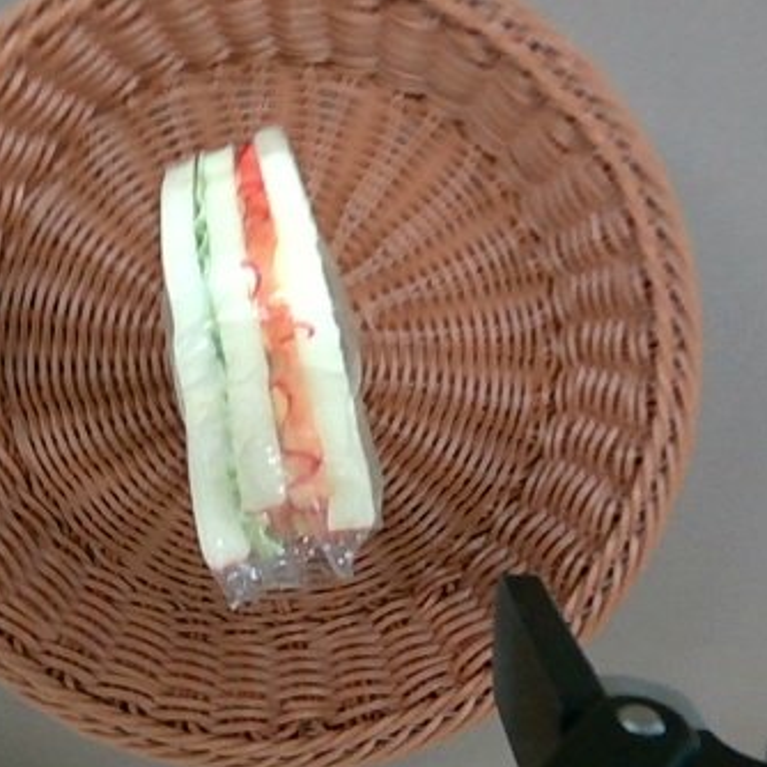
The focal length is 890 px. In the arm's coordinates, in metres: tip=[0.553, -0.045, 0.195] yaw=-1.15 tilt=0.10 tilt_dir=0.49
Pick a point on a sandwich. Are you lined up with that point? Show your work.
Sandwich: at (265, 373)
Where the gripper would land: (259, 484)
Gap right in the image ≈ 0.001 m
Gap up in the image ≈ 0.028 m
Image right, in the arm's axes = (cos(yaw), sin(yaw)) = (cos(-1.15), sin(-1.15)) = (0.408, -0.913)
Image up, in the arm's axes = (-sin(yaw), cos(yaw)) = (0.913, 0.408)
Move = gap right × image right + gap up × image up = 0.001 × (0.408, -0.913) + 0.028 × (0.913, 0.408) = (0.026, 0.011) m
Target = tip + move = (0.553, -0.045) + (0.026, 0.011) = (0.579, -0.034) m
Length of the move = √(0.026² + 0.011²) = 0.028 m
Lined up (within 0.02 m)? 0.028 ≥ 0.02, so no
